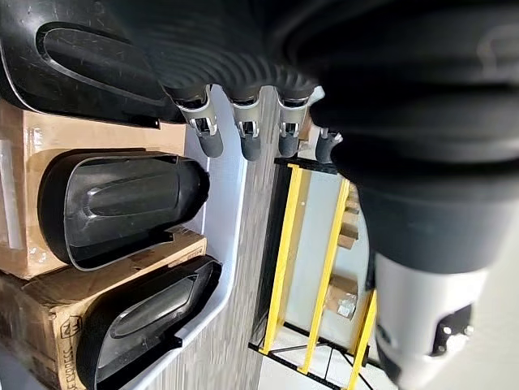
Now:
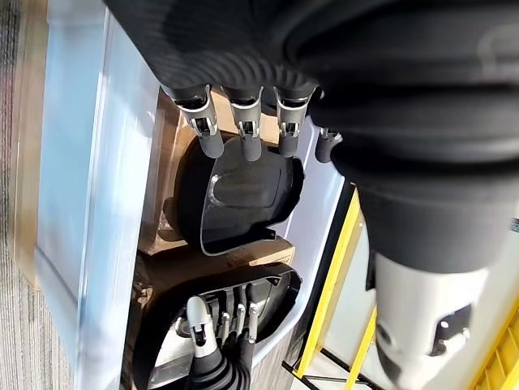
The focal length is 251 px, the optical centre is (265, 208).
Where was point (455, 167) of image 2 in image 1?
on the gripper
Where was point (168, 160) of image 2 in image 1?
[22, 188]
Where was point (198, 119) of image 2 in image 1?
on the gripper
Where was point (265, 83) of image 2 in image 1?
on the gripper
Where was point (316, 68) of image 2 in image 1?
on the gripper
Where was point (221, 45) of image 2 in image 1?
on the gripper
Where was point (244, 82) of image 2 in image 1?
on the gripper
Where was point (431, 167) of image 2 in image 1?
on the gripper
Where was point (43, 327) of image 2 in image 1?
out of view
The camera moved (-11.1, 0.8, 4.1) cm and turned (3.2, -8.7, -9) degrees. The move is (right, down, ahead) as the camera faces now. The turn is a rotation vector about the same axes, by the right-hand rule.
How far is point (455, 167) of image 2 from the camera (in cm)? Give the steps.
Match in image 1: it moves with the camera, so can't triangulate
Depth by eye ~ 4.8 cm
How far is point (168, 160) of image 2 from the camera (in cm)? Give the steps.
Match in image 1: (22, 188)
Lens distortion: small
Without the rotation = (22, 188) rotated by (-3.2, 8.7, 9) degrees = (92, 173)
Shift in x = 92 - 168 = -76 px
Pixels from centre = 92 - 265 = -173 px
Depth = (focal length * move right - pixels from centre * move ahead) / shift = (251 * (-11.1) - (-173) * 4.1) / (-76) = (-2786.1 - (-709.3)) / (-76) = -2076.8 / (-76) = 27.3 cm
